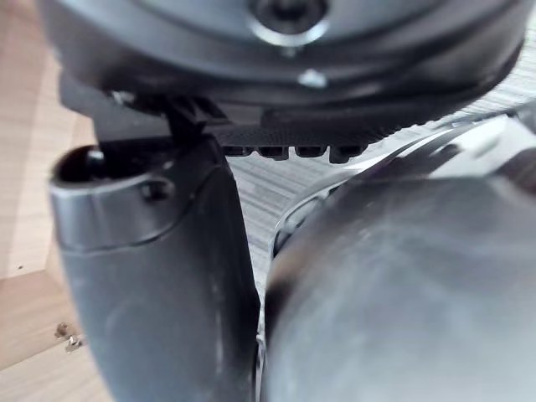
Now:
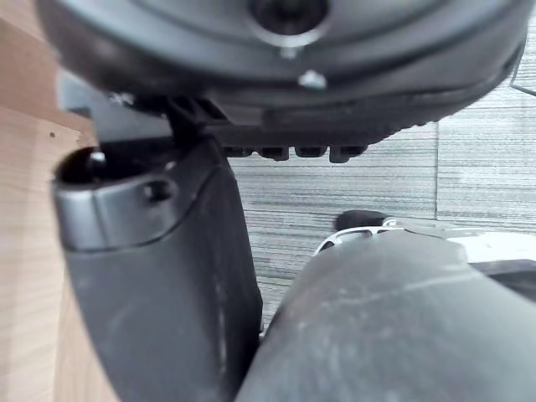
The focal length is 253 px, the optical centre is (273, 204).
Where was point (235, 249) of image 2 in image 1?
on the gripper
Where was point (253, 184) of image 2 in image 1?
hidden
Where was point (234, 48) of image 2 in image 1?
moved
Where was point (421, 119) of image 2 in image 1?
on the gripper
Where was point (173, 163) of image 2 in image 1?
on the gripper
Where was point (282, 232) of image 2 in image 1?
hidden
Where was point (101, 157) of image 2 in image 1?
on the gripper
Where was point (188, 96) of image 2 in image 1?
on the gripper
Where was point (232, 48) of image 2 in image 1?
moved
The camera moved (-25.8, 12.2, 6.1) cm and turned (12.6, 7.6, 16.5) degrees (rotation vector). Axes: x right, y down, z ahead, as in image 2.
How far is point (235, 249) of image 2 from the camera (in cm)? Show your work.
Match in image 1: it moves with the camera, so can't triangulate
Depth by eye ≈ 6.2 cm
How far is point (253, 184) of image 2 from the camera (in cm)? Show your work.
Match in image 1: hidden, so can't triangulate
Depth by eye ≈ 67.5 cm
